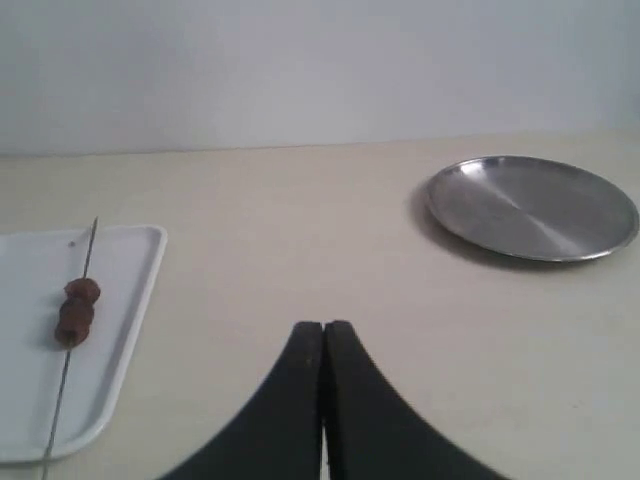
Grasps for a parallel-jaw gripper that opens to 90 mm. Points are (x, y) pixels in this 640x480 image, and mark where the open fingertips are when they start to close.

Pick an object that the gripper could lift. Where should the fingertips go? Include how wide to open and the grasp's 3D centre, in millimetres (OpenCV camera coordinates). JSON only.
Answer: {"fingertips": [[52, 323], [109, 315]], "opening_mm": 44, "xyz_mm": [-193, 80, 405]}

